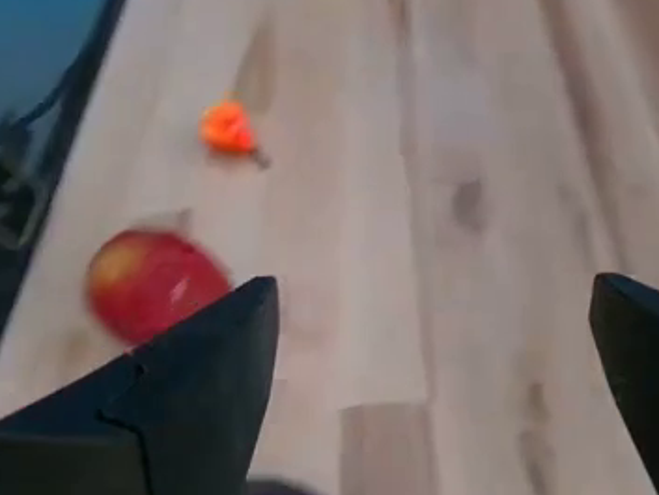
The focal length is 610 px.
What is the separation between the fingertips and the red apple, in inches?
7.4 inches

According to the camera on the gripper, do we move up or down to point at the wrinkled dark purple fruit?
down

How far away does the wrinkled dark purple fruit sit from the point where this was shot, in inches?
10.0 inches

